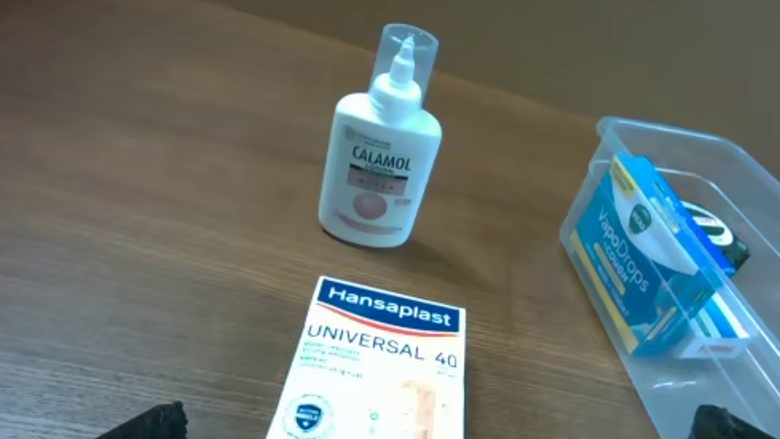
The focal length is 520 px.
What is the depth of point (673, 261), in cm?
30.2
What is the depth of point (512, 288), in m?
0.360
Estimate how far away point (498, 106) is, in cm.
57.2
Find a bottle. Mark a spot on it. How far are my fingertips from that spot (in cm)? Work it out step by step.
Where the fingertips would meet: at (435, 432), depth ≈ 9.5 cm
Bottle: at (385, 133), depth ≈ 28.7 cm
Ahead = object depth − fingertip depth = 28.7 − 9.5 = 19.2 cm
Right of the fingertips ≈ -3.0 cm
Down from the fingertips ≈ -9.8 cm
Total distance = √(ahead² + right² + down²) = √(19.2² + (-3.0)² + (-9.8)²) = 21.8 cm
